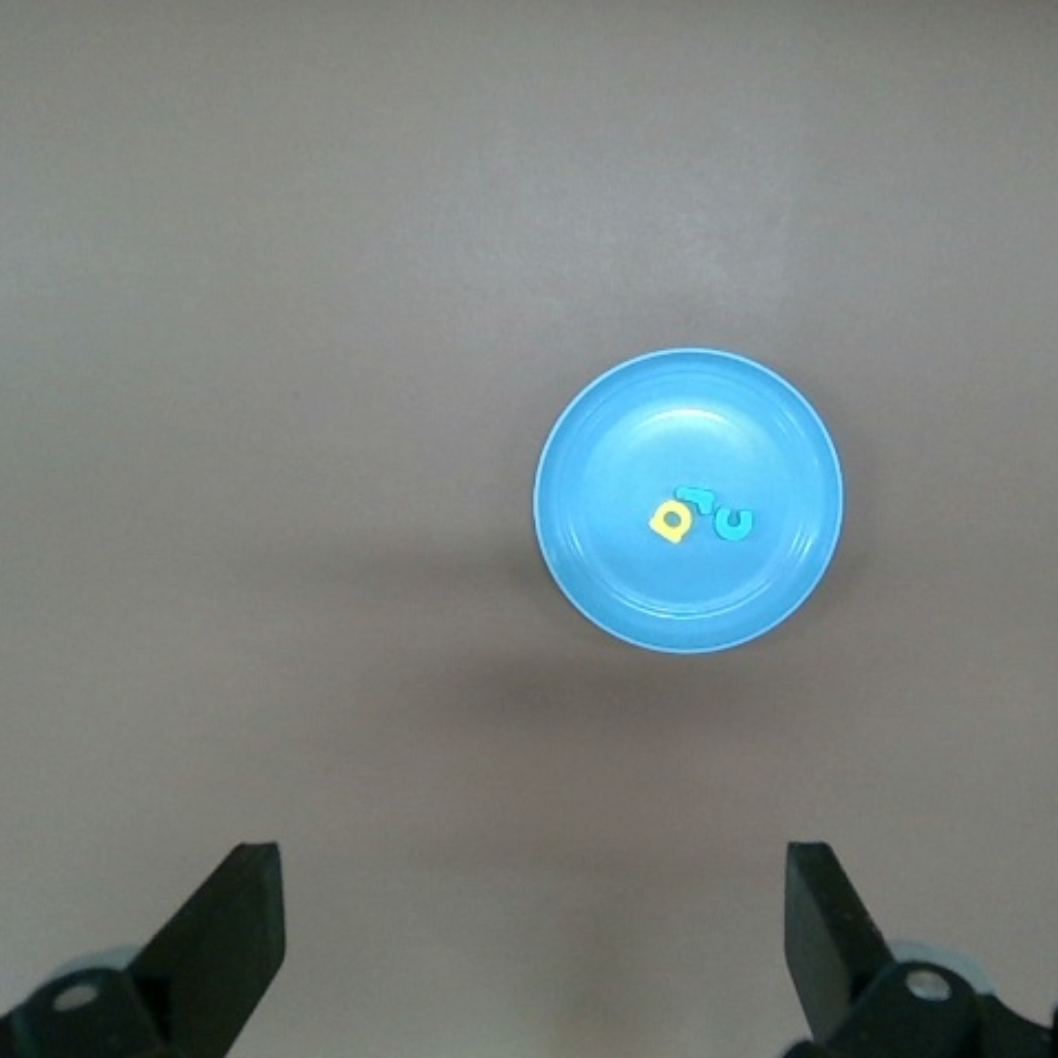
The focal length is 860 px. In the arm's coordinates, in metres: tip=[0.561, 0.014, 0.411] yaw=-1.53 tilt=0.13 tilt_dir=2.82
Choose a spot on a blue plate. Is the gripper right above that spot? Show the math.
Blue plate: at (688, 483)
Spot straight below the gripper: (604, 502)
Gap right in the picture ≈ 0.055 m
Gap up in the picture ≈ 0.011 m
Picture right, in the arm's axes = (cos(yaw), sin(yaw)) = (cos(-1.53), sin(-1.53)) = (0.041, -0.999)
Picture up, in the arm's axes = (-sin(yaw), cos(yaw)) = (0.999, 0.041)
Move = gap right × picture right + gap up × picture up = 0.055 × (0.041, -0.999) + 0.011 × (0.999, 0.041) = (0.013, -0.054) m
Target = tip + move = (0.561, 0.014) + (0.013, -0.054) = (0.574, -0.040) m
Length of the move = √(0.013² + (-0.054)²) = 0.056 m
Lined up (within 0.02 m)? 0.056 ≥ 0.02, so no
